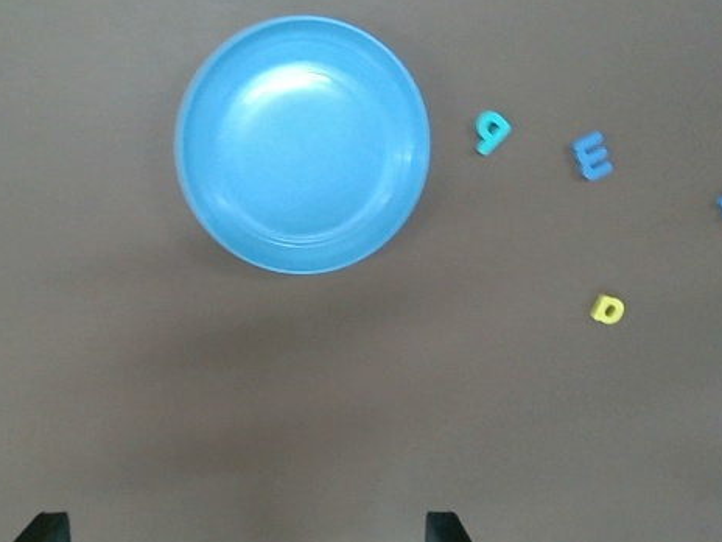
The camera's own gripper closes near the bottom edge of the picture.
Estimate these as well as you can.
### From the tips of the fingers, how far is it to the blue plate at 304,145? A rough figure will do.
approx. 0.37 m

